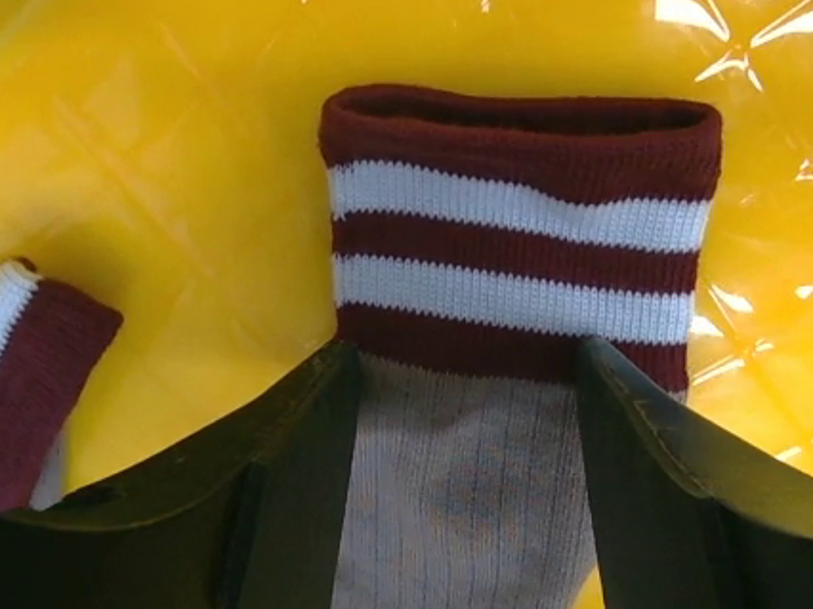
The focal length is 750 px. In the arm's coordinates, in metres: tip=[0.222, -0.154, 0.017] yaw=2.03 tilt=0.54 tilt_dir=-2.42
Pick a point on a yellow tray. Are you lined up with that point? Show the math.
Yellow tray: pixel (184, 94)
Going straight down, the gripper lands at: (464, 360)
Error right in the image ≈ -0.053 m
Error up in the image ≈ 0.052 m
Image right, in the arm's axes = (cos(yaw), sin(yaw)) = (cos(2.03), sin(2.03)) = (-0.443, 0.896)
Image up, in the arm's axes = (-sin(yaw), cos(yaw)) = (-0.896, -0.443)
Move = error right × image right + error up × image up = -0.053 × (-0.443, 0.896) + 0.052 × (-0.896, -0.443) = (-0.023, -0.071) m
Target = tip + move = (0.222, -0.154) + (-0.023, -0.071) = (0.199, -0.225) m
Length of the move = √((-0.023)² + (-0.071)²) = 0.075 m
Lined up (within 0.02 m)? 0.075 ≥ 0.02, so no
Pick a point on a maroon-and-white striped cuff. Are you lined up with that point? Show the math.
Maroon-and-white striped cuff: pixel (518, 216)
Going straight down, the gripper lands at: (464, 360)
Error right in the image ≈ 0.011 m
Error up in the image ≈ 0.031 m
Image right, in the arm's axes = (cos(yaw), sin(yaw)) = (cos(2.03), sin(2.03)) = (-0.443, 0.896)
Image up, in the arm's axes = (-sin(yaw), cos(yaw)) = (-0.896, -0.443)
Move = error right × image right + error up × image up = 0.011 × (-0.443, 0.896) + 0.031 × (-0.896, -0.443) = (-0.033, -0.004) m
Target = tip + move = (0.222, -0.154) + (-0.033, -0.004) = (0.189, -0.158) m
Length of the move = √((-0.033)² + (-0.004)²) = 0.033 m
Lined up (within 0.02 m)? 0.033 ≥ 0.02, so no
